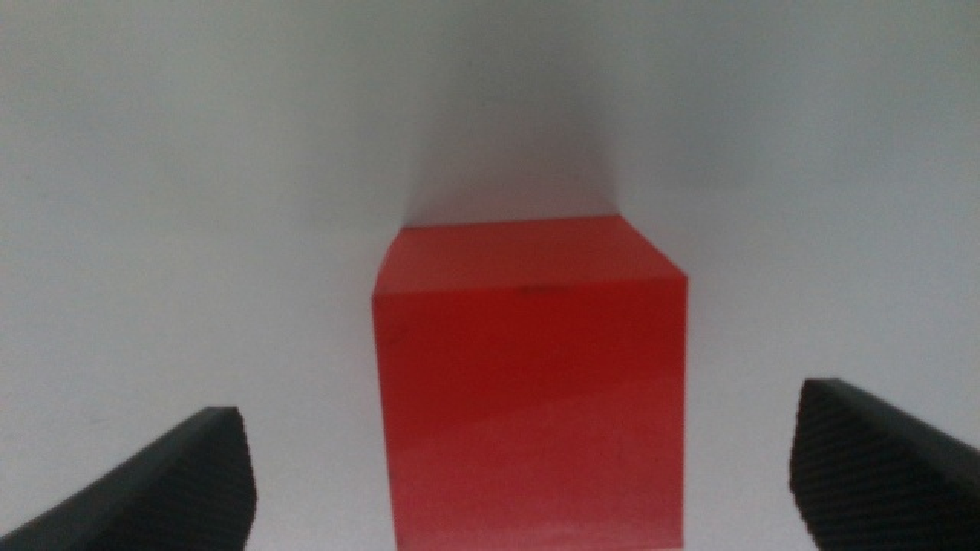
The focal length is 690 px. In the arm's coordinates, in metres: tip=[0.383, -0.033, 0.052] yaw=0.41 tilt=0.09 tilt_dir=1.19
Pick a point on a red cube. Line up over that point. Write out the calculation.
Red cube: at (532, 308)
Going straight down, the gripper lands at: (512, 456)
Offset right in the image ~ 0.004 m
Offset up in the image ~ 0.029 m
Image right, in the arm's axes = (cos(yaw), sin(yaw)) = (cos(0.41), sin(0.41)) = (0.917, 0.399)
Image up, in the arm's axes = (-sin(yaw), cos(yaw)) = (-0.399, 0.917)
Move = offset right * image right + offset up * image up = 0.004 * (0.917, 0.399) + 0.029 * (-0.399, 0.917) = (-0.008, 0.028) m
Goal = tip + move = (0.383, -0.033) + (-0.008, 0.028) = (0.375, -0.005) m
Distance to move = sqrt((-0.008)**2 + 0.028**2) = 0.029 m
Already lined up (within 0.02 m)? 0.029 >= 0.02, so no
